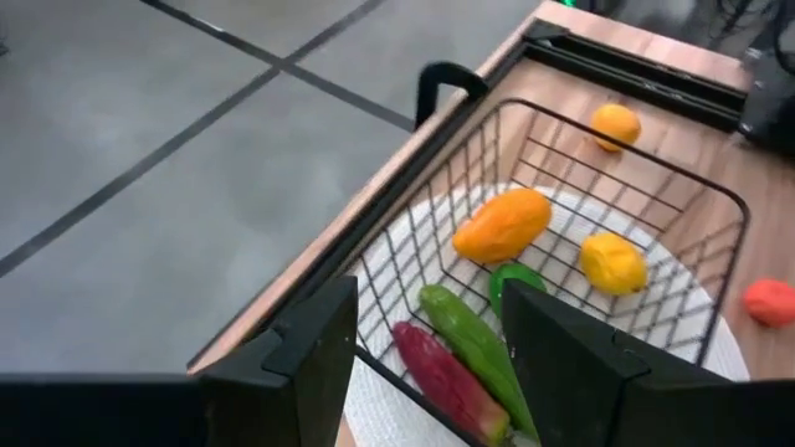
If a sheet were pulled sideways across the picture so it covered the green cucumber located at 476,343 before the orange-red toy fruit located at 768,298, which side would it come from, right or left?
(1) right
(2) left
(2)
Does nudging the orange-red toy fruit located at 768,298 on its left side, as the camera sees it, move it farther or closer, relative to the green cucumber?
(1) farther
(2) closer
(1)
